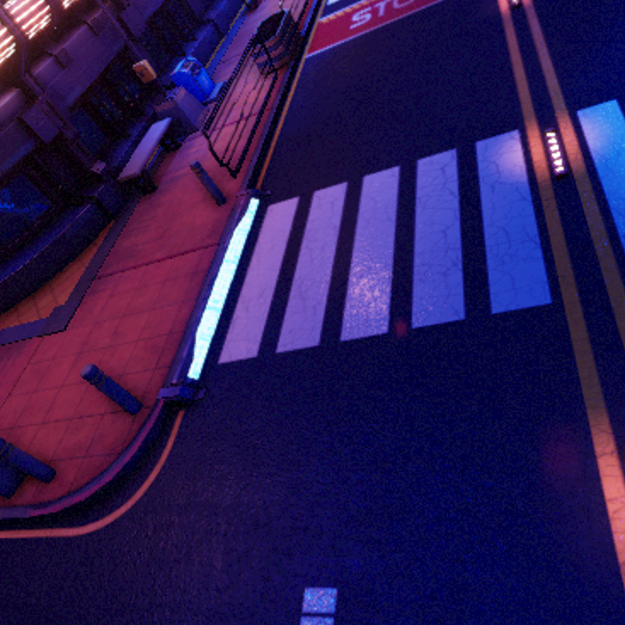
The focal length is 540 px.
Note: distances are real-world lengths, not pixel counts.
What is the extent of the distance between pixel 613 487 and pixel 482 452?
4.00ft

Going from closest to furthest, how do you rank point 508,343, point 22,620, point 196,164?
point 508,343 → point 22,620 → point 196,164

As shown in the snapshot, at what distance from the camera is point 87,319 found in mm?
10852

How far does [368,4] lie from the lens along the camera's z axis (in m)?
15.8

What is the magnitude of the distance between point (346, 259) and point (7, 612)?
6.50 m

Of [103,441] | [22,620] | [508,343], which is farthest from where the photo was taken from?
[103,441]

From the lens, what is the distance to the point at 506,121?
8968 mm

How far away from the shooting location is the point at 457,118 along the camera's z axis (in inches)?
383

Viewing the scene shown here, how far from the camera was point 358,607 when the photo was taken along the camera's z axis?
17.5 ft

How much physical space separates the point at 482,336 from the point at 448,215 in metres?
2.41

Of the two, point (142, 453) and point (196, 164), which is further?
point (196, 164)

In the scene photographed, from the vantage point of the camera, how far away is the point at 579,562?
184 inches

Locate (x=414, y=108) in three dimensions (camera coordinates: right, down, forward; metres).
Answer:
(2.08, -4.15, 10.66)

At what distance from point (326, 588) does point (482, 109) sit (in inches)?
317

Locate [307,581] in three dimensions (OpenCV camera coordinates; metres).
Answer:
(-0.04, 2.68, 5.72)

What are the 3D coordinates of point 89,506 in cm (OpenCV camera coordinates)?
(-304, 263, 783)

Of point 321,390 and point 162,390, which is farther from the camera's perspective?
point 162,390

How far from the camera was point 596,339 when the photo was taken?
581 cm

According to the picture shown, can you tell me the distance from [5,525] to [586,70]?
11.7 metres

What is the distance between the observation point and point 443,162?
9.06 m

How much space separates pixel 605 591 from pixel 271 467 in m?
3.69

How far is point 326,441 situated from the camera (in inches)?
262

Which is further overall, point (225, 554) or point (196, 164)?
point (196, 164)
